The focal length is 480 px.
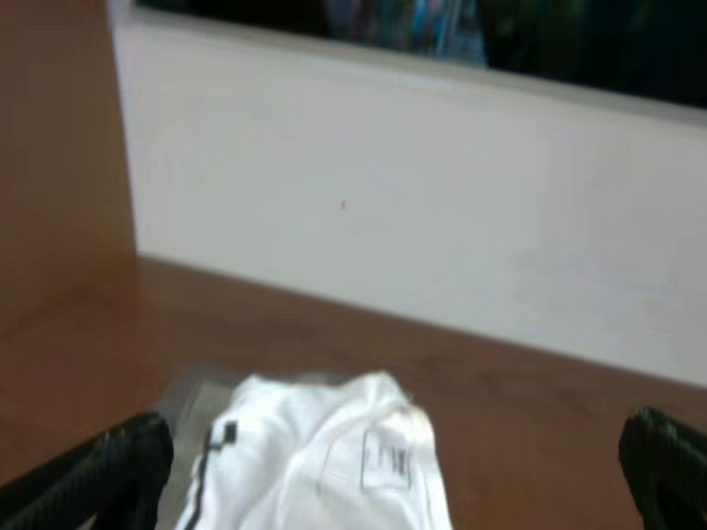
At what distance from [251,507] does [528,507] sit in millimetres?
291

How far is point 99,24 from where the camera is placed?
666mm

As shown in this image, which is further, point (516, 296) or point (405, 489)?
point (516, 296)

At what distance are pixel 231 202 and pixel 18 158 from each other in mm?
263

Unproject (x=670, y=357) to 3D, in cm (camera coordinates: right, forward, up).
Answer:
(47.5, 67.1, -13.8)

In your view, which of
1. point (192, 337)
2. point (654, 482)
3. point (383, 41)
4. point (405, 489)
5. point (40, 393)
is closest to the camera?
point (654, 482)

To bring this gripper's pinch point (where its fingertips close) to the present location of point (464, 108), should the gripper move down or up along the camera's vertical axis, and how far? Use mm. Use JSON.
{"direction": "up", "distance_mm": 234}

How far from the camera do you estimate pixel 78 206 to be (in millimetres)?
709

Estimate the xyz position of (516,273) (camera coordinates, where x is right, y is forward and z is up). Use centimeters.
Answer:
(23.8, 67.9, -1.2)

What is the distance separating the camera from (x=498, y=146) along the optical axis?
1.995 feet

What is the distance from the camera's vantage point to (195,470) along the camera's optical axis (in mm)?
348

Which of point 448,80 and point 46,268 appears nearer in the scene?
point 448,80

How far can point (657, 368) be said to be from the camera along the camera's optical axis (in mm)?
685

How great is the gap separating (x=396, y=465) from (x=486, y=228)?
379 millimetres

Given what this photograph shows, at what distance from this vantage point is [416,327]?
738mm

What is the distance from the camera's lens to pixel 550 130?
0.582 meters

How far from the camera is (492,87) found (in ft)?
1.900

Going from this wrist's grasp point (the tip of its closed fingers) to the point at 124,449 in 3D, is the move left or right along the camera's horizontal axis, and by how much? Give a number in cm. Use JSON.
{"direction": "left", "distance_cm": 4.6}

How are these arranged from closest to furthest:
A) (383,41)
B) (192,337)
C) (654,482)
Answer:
(654,482)
(383,41)
(192,337)

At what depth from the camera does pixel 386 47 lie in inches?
24.24

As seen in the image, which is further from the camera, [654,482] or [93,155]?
[93,155]

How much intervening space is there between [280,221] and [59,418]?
37.3 centimetres

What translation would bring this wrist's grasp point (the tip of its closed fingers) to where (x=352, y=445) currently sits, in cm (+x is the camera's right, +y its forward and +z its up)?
(-0.8, 31.3, -12.0)

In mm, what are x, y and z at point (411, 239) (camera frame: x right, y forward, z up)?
(87, 699, 38)

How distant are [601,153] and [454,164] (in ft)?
0.613

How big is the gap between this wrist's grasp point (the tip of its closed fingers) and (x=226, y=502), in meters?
0.296

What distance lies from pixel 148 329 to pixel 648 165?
27.24 inches
